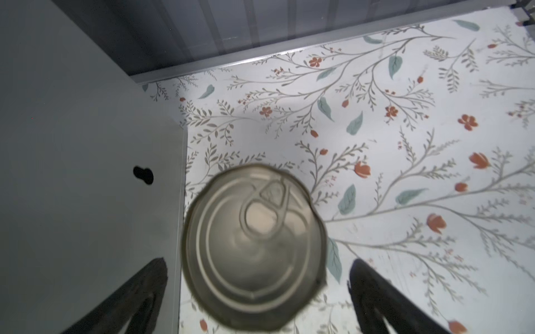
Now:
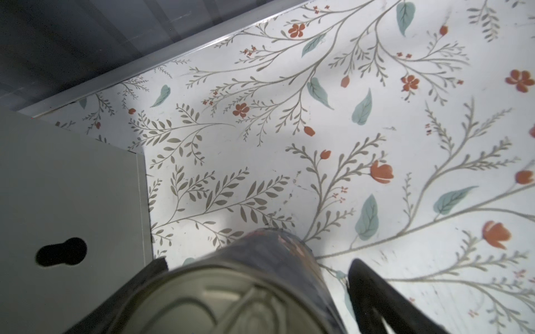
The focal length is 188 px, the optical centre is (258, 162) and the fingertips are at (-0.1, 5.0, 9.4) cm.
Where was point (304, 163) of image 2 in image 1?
[307, 156]
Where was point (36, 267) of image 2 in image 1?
[132, 175]
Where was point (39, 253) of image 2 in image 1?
[134, 169]
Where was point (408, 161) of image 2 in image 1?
[382, 164]
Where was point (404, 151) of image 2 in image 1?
[380, 158]
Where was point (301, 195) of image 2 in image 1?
[302, 177]
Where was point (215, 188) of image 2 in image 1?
[238, 163]
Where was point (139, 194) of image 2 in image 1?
[181, 159]
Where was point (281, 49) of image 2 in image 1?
[301, 73]
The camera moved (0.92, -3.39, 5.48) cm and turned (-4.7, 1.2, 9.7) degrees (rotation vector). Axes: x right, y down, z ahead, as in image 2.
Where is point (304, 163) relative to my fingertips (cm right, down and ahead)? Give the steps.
In image 1: (307, 156)
Lens distortion: small
With the camera's turn undone = (307, 156) rotated by (4.7, -1.2, -9.7) degrees = (300, 133)
Disparity in y = 133 - 163 = -30 px
Pixels from centre = 133 - 162 = -29 px
Depth = (focal length * move down - pixels from centre * move ahead) / disparity = (188 * (-3.39) - (-29) * 5.48) / (-30) = (-637.32 - (-158.92)) / (-30) = -478.4 / (-30) = 15.9 cm
Right of the camera = (x - centre x) * depth / focal length = (304 - 258) * 15.9 / 188 = 3.9 cm
Down from the camera = (y - centre y) * depth / focal length = (163 - 162) * 15.9 / 188 = 0.1 cm
Offset = (right, down, depth) - fingertips = (3.9, 0.1, 15.9) - (-0.1, 5.0, 9.4) = (4.0, -4.9, 6.5) cm
Between the fingers? no
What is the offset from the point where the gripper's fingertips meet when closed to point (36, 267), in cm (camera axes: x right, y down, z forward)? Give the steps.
In image 1: (132, 175)
Lens distortion: small
With the camera's turn undone = (132, 175) rotated by (4.7, -1.2, -9.7) degrees = (130, 181)
Disparity in x = 130 - 36 = 94 px
Pixels from centre = 130 - 258 = -128 px
Depth = (focal length * move right - pixels from centre * move ahead) / disparity = (188 * 0.92 - (-128) * 5.48) / 94 = (172.96 - (-701.44)) / 94 = 874.4 / 94 = 9.3 cm
Right of the camera ~ -11.0 cm
Down from the camera ~ 4.9 cm
Offset = (right, down, depth) - fingertips = (-11.0, 4.9, 9.3) - (-0.1, 5.0, 9.4) = (-10.9, -0.1, -0.1) cm
Between the fingers? no
